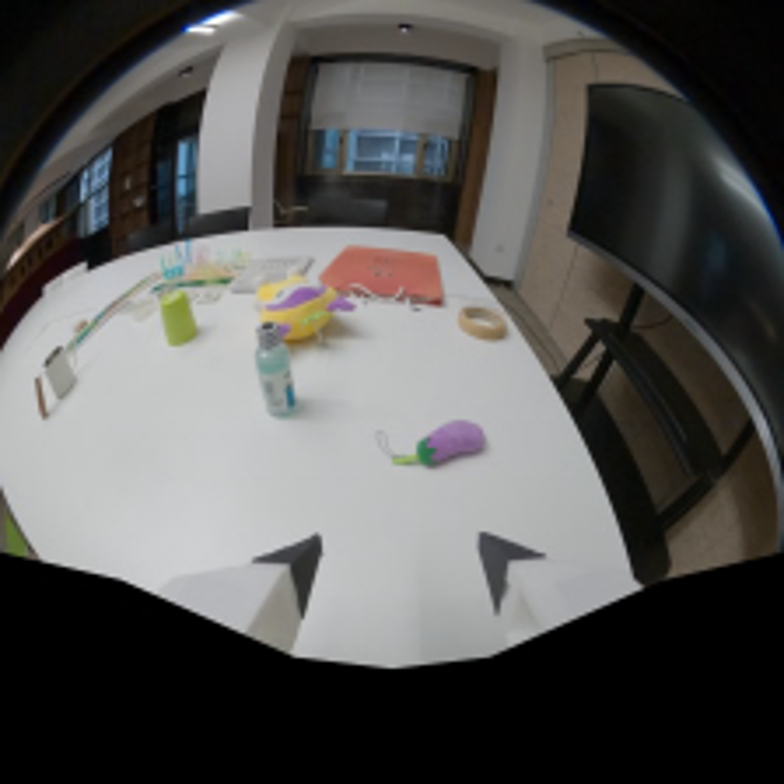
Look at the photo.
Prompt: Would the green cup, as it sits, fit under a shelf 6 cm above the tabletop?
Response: nope

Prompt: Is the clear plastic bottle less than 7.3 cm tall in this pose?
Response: nope

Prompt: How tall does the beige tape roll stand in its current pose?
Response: 2.7 cm

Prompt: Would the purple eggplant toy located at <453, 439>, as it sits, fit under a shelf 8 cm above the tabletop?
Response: yep

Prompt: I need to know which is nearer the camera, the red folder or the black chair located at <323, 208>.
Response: the red folder

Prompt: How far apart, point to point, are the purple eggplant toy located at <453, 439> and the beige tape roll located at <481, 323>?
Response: 34.9 cm

